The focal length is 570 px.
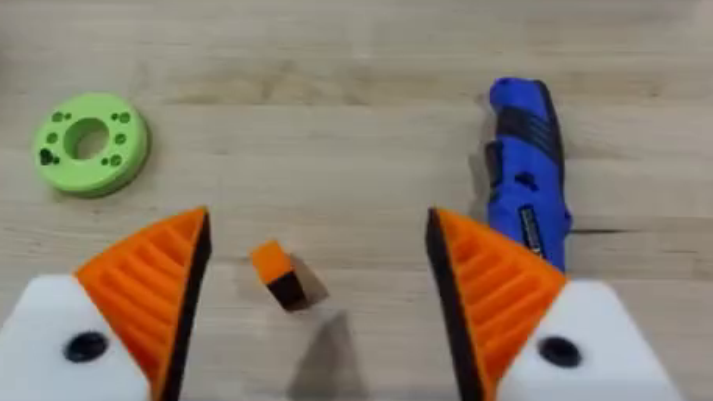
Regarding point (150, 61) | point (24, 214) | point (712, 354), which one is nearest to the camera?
point (712, 354)

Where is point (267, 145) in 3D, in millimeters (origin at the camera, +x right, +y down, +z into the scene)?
(-72, -44, 457)

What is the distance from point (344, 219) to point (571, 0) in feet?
0.909

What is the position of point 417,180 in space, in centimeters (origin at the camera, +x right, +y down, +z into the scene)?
(4.6, -1.6, 44.5)

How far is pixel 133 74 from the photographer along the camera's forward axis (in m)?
0.484

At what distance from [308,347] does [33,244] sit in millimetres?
232

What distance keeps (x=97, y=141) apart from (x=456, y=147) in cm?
29.4

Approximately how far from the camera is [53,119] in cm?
45.0

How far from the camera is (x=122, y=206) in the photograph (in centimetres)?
44.0

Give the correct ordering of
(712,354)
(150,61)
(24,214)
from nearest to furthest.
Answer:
(712,354) < (24,214) < (150,61)

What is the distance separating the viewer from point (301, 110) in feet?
1.538

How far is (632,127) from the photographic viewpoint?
1.504 feet

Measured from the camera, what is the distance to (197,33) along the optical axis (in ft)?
1.635

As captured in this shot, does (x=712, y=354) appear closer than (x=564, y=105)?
Yes

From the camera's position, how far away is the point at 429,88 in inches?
18.65

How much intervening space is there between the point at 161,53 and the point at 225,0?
0.254 feet

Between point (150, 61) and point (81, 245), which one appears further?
point (150, 61)

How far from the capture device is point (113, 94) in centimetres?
47.7

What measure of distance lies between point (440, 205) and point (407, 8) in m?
0.185

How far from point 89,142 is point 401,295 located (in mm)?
283

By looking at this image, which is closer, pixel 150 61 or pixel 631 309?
pixel 631 309

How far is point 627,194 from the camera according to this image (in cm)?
43.9

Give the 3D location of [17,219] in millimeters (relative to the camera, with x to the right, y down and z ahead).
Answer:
(-271, 15, 437)
